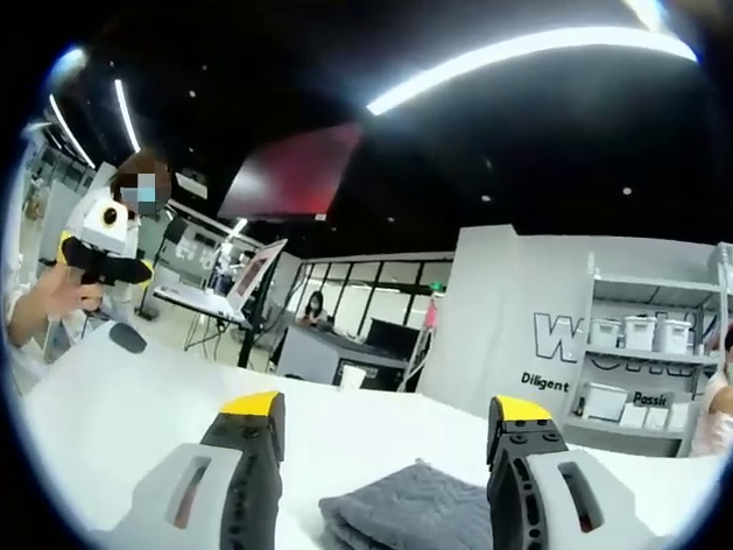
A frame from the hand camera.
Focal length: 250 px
[INFO] pixel (312, 302) distance to camera (feet): 11.0
[INFO] pixel (332, 183) distance from pixel (522, 413) (feet): 2.1
[INFO] pixel (521, 296) camera range (feet): 7.8
[INFO] range to pixel (466, 371) (feet): 7.7
[INFO] pixel (490, 342) distance from viewpoint (feet): 7.6
